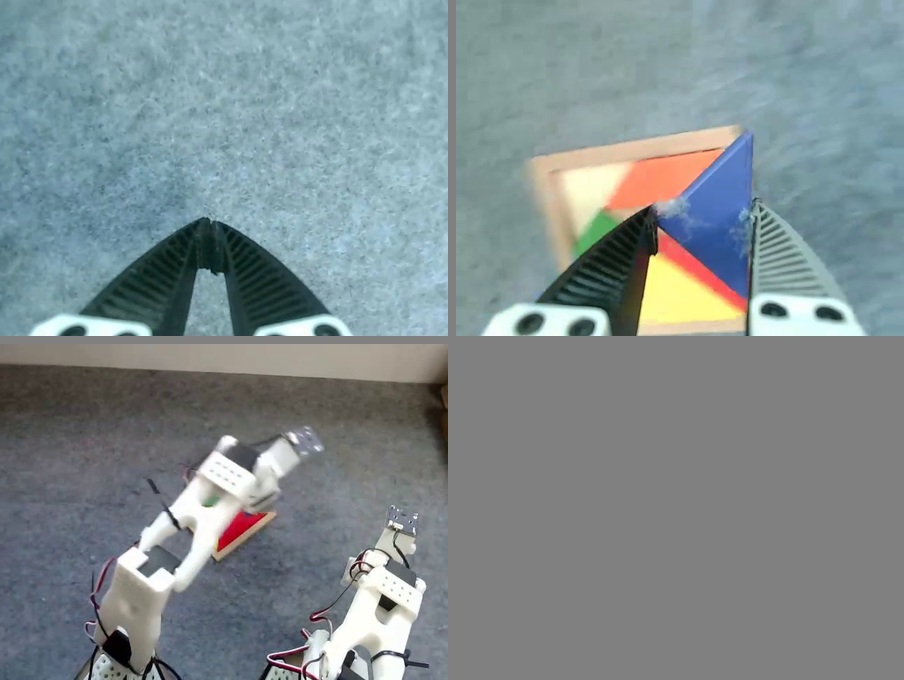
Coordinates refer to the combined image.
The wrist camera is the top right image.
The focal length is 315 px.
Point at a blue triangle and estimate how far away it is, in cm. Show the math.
Pixel: (716, 199)
Endpoints: (659, 210), (748, 215)
Size in pixels = sqrt((748 - 659)^2 + (215 - 210)^2) = 89 px
Actual size ≈ 3.5 cm
Distance = focal length * actual size / size in pixels = 315 * 3.5 / 89 = 12.4 cm
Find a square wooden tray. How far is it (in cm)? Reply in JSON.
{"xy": [630, 149], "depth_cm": 17.3}
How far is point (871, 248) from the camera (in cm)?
17.3
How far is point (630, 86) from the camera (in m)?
0.173
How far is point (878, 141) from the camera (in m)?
0.161
